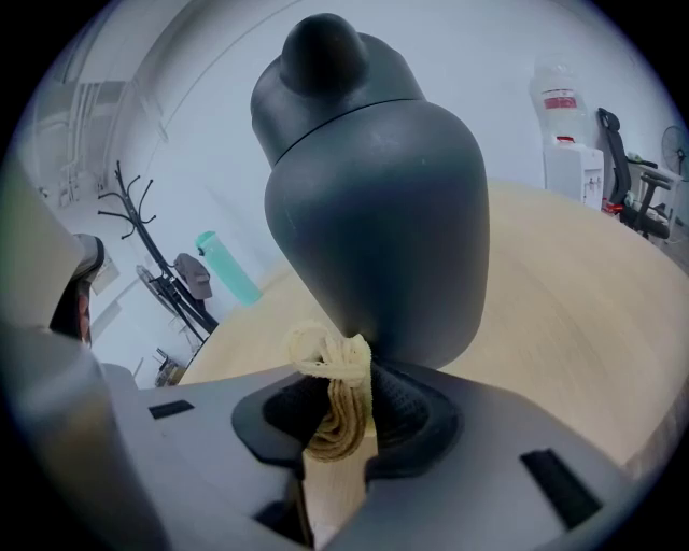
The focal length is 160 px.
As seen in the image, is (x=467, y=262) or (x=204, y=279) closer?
(x=467, y=262)

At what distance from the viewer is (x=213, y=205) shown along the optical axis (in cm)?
100.2

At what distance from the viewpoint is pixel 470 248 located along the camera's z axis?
0.206 feet

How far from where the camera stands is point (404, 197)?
48 millimetres

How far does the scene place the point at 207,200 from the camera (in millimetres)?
983

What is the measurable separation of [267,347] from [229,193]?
3.993ft

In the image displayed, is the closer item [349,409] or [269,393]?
[269,393]

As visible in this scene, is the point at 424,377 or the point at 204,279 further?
the point at 204,279

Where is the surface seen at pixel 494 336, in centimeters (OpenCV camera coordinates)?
(13.3, 5.5, 11.5)

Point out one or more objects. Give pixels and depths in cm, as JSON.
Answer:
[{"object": "bunched yellow cloth", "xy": [336, 380], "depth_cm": 8.7}]

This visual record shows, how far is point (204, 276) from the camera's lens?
2.619 feet

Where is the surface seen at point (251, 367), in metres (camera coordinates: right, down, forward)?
(-0.165, 0.156, 0.234)

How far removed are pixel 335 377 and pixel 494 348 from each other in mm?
136

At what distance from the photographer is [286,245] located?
0.072m

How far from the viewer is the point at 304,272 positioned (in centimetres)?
8.0

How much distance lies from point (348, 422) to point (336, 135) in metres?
0.149

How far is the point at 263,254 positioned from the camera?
4.015ft

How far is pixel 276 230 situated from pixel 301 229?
1.8 cm
